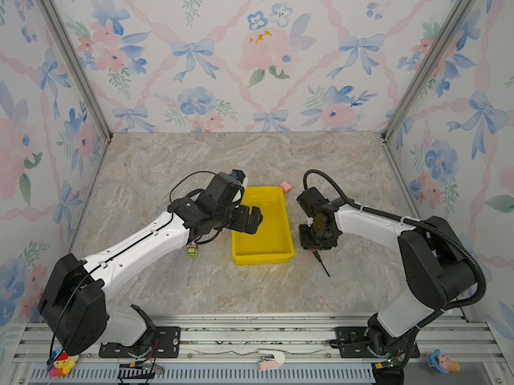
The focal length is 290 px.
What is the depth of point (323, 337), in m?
0.77
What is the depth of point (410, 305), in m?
0.55
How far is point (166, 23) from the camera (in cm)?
91.2
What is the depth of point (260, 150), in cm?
117.4
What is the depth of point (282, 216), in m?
0.91
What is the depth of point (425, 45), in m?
0.95
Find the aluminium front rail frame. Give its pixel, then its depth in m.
(241, 346), 0.759 m
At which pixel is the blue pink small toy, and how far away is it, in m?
(436, 359), 0.706 m
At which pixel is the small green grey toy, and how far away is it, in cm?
(192, 247), 88.9 cm
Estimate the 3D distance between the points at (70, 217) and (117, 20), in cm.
66.4
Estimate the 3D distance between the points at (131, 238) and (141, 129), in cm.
82.7
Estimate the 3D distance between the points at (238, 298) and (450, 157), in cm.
78.3
